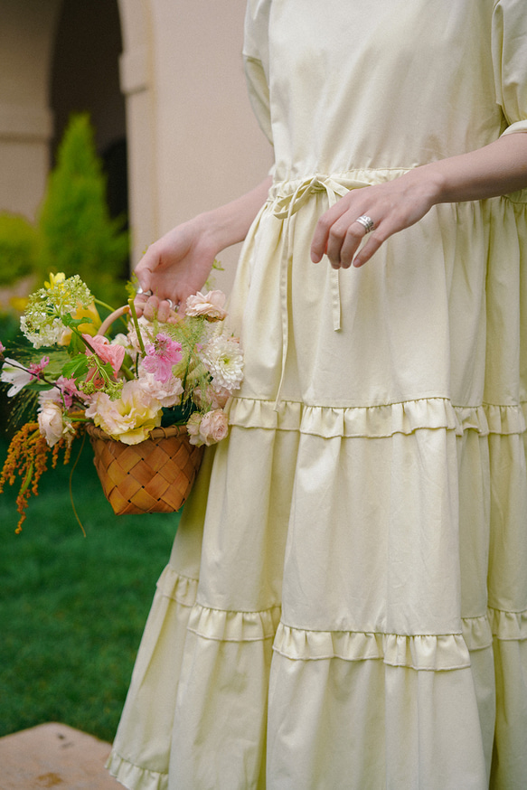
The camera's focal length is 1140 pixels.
[request] How about the woven basket, does it exceed 0.07 m across? (yes/no)
[reply] yes
[request] I need the length of the dress waist tie. (Unit: m) Answer in a sentence.
[reply] The overall length of the dress waist tie works out to 0.3 m.
[request] camera to the dress waist tie distance pls
(Unit: m) Answer in a sentence.
[reply] The dress waist tie has a depth from the camera of 1.4 m.
[request] From where this photo was taken, how far away is the woven basket, in m? Answer in a sentence.
[reply] The camera sees the woven basket at a depth of 1.4 m.
